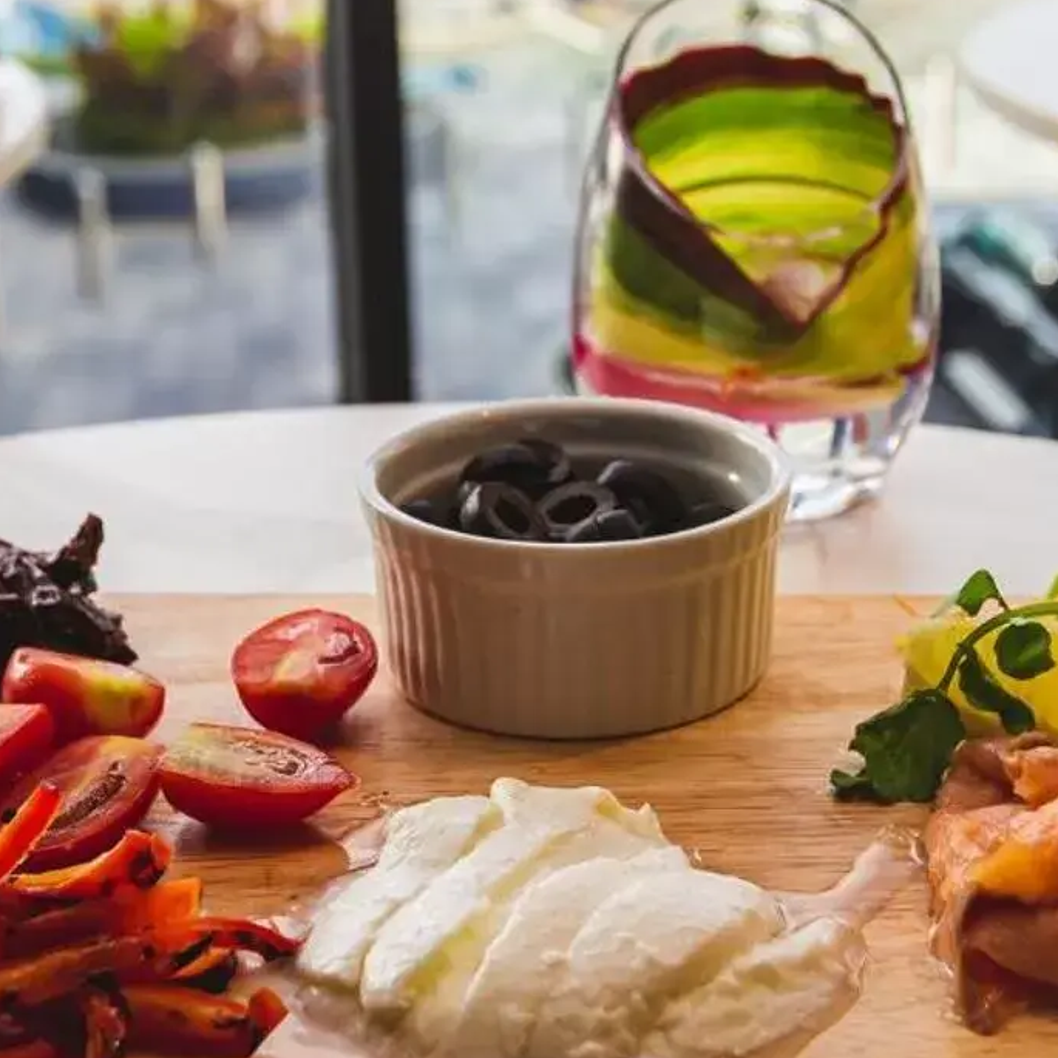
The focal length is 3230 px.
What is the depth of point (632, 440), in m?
0.692
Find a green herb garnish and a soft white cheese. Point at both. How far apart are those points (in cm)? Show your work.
Green herb garnish: pixel (1030, 657), depth: about 61.5 cm
Soft white cheese: pixel (569, 944), depth: about 53.1 cm
Offset across the image: about 9.3 cm
Depth offset = 61.5 - 53.1 = 8.4 cm
Straight-line distance = sqrt(offset across the image^2 + depth offset^2) = sqrt(9.3^2 + 8.4^2) = 12.5 cm
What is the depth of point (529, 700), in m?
0.637
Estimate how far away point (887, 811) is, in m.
0.613
